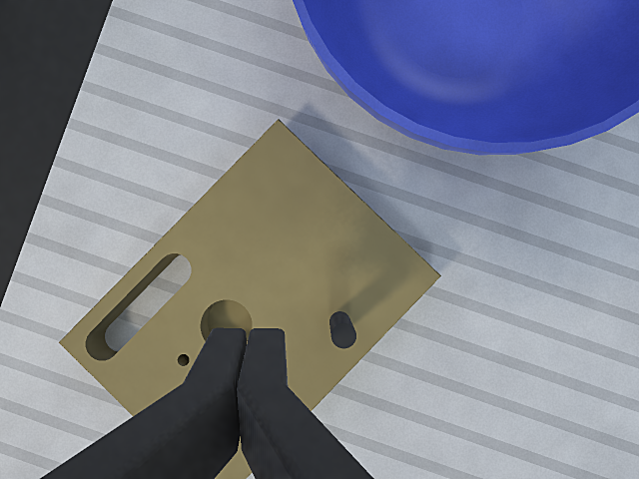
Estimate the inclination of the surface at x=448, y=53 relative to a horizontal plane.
approx. 0 deg
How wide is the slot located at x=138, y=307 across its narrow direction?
approx. 0.013 m
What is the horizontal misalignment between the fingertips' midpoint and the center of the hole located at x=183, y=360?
approx. 0.035 m
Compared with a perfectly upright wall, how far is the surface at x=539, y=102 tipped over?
approx. 42 deg
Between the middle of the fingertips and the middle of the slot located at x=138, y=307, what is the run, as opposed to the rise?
approx. 0.050 m
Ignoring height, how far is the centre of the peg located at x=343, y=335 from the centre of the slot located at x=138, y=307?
approx. 0.076 m
